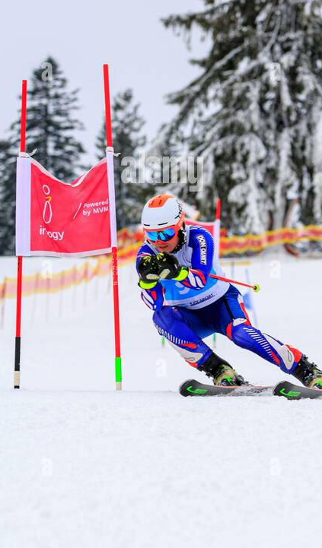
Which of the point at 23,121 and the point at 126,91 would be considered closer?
the point at 23,121

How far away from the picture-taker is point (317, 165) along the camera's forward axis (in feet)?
75.4

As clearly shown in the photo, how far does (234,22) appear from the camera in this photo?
26.2 m

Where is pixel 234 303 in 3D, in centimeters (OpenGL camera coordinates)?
(62, -25, -709)

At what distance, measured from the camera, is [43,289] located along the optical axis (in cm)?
2242

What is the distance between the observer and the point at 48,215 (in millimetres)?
8091

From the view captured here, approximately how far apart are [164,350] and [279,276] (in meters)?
8.14

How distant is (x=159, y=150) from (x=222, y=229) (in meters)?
5.65

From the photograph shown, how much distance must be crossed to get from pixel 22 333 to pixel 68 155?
28.2 m

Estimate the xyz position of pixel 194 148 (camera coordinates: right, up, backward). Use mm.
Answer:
(1001, 3752, -24919)

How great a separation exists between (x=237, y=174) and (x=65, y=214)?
15899mm

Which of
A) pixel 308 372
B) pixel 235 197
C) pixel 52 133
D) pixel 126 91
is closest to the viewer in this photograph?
pixel 308 372

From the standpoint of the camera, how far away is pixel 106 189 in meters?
8.13

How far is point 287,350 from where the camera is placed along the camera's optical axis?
22.6ft

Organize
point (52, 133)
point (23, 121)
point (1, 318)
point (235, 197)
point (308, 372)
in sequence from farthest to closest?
point (52, 133) > point (235, 197) > point (1, 318) > point (23, 121) > point (308, 372)

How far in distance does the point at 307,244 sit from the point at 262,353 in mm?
29046

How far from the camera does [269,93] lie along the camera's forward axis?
24890 millimetres

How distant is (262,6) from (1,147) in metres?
27.3

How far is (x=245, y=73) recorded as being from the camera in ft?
81.9

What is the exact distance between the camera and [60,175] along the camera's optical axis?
42.6m

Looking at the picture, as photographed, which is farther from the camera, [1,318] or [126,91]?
[126,91]

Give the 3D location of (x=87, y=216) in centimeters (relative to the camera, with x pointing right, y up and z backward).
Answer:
(-71, 55, -815)

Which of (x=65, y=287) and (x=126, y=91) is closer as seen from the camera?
(x=65, y=287)
